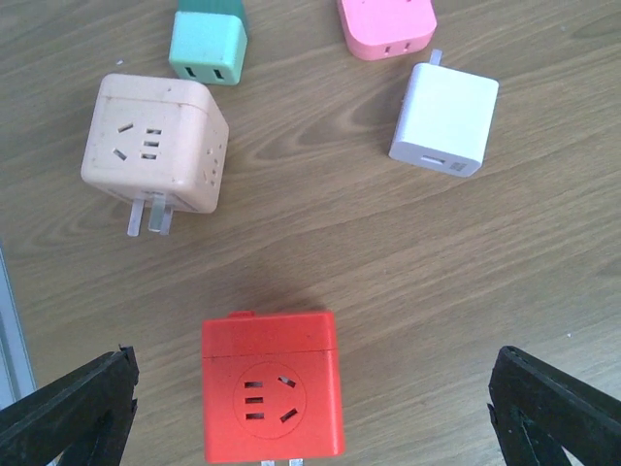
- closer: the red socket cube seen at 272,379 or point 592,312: The red socket cube seen at 272,379.
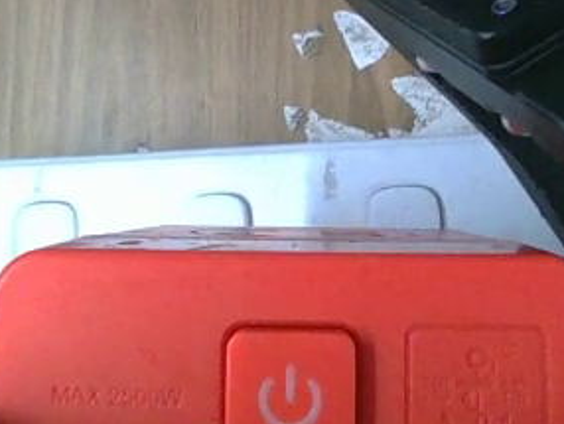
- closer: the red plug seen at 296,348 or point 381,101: The red plug seen at 296,348.
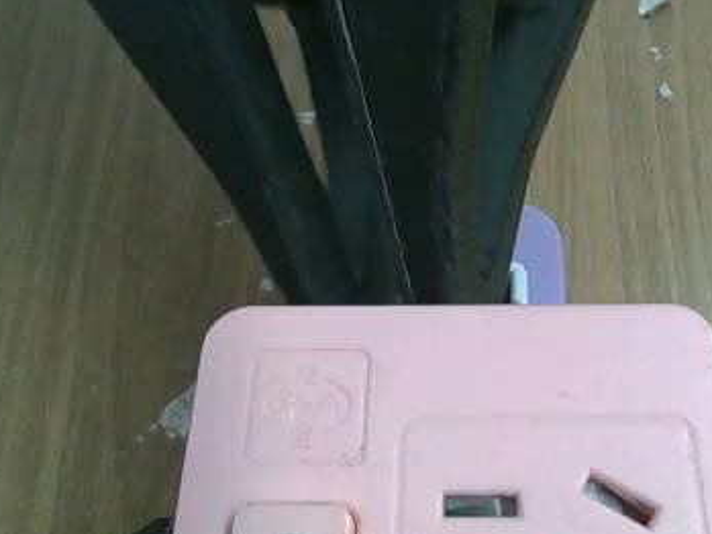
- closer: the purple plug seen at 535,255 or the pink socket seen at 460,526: The pink socket.
